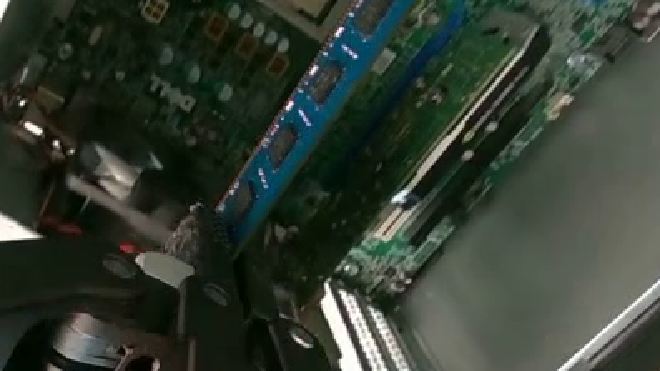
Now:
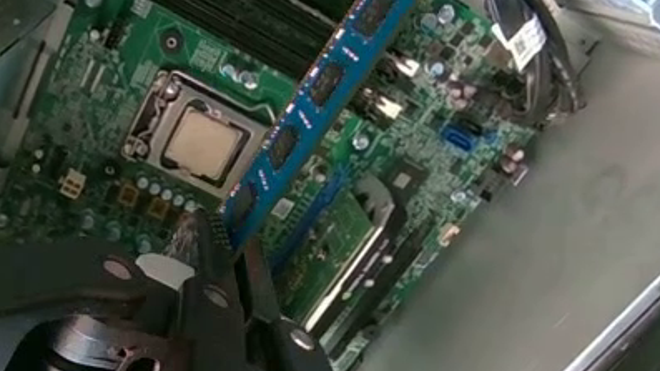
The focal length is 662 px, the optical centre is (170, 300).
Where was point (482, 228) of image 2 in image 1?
[596, 101]
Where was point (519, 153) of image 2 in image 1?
[655, 6]
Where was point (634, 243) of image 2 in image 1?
out of view
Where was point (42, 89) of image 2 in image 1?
out of view
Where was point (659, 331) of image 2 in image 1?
out of view
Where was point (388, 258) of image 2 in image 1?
[492, 126]
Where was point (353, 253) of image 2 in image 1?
[485, 81]
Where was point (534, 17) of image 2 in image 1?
out of view
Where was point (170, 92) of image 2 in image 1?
out of view
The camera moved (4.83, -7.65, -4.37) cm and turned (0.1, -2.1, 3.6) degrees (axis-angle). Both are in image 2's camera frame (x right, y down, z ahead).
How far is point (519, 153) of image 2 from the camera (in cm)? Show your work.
Same point in image 1: (655, 6)
Lens distortion: too large to triangulate
Depth ≈ 34.4 cm
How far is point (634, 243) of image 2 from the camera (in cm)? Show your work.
Same point in image 1: out of view, so can't triangulate
Depth ≈ 27.0 cm
